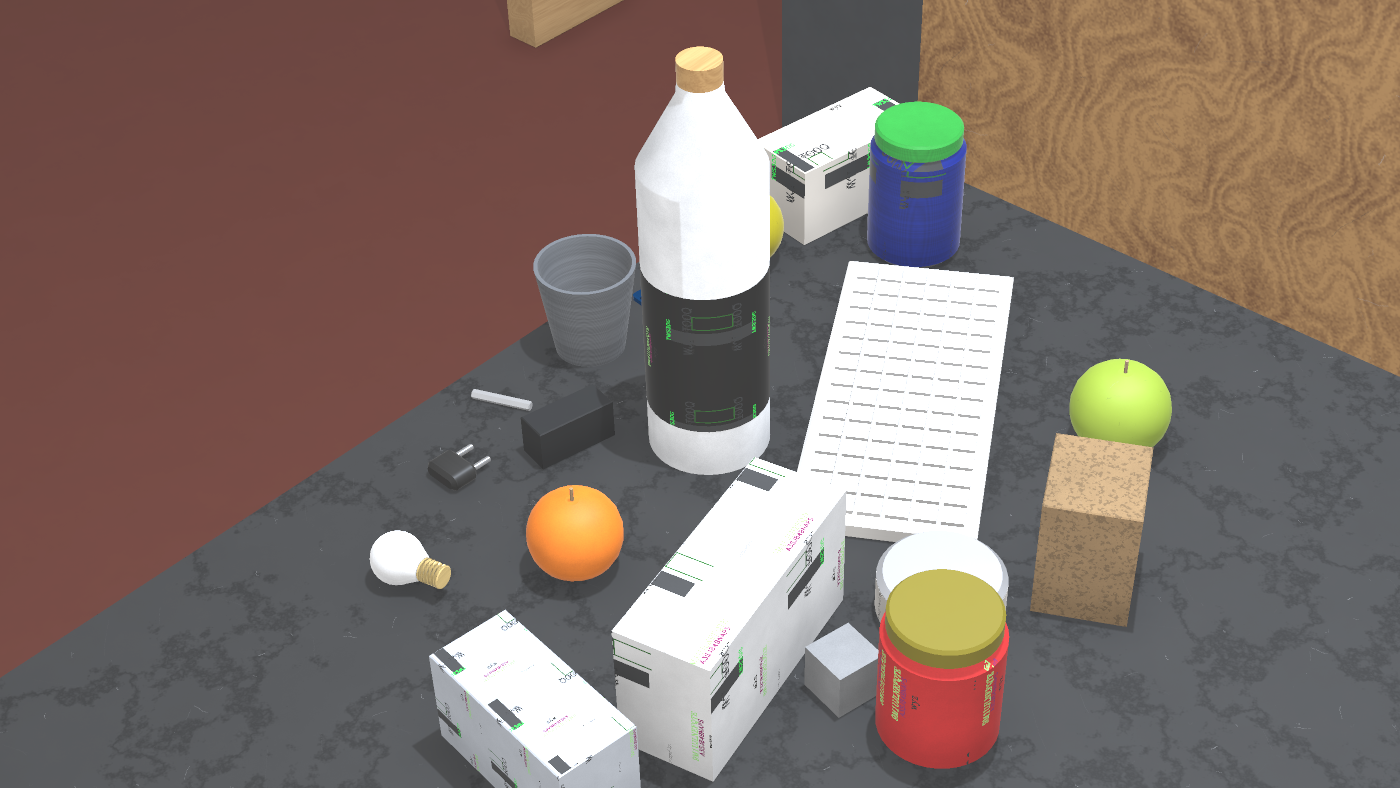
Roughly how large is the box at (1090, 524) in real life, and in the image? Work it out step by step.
True span ≈ 11.7 cm
Edge pixels: (1076, 618), (1104, 440)
Span in the image = sqrt((1104 - 1076)^2 + (618 - 440)^2) = 180 px
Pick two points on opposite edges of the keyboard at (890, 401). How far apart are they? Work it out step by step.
True span ≈ 13.0 cm
Edge pixels: (817, 391), (994, 415)
Span in the image = sqrt((994 - 817)^2 + (415 - 391)^2) = 179 px
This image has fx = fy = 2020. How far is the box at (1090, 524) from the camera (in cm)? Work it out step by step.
Distance = focal length * true span / span in the image = 2020 * 11.7 / 180 = 131.3 cm
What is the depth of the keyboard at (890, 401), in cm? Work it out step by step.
Distance = focal length * true span / span in the image = 2020 * 13.0 / 179 = 146.7 cm
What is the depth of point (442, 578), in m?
1.326
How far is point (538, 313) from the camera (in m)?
2.794
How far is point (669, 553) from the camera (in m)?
1.366
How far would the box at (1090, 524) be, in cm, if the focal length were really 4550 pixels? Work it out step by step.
Distance = focal length * true span / span in the image = 4550 * 11.7 / 180 = 295.8 cm
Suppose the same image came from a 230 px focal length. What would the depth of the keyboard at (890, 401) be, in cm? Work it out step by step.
Distance = focal length * true span / span in the image = 230 * 13.0 / 179 = 16.7 cm
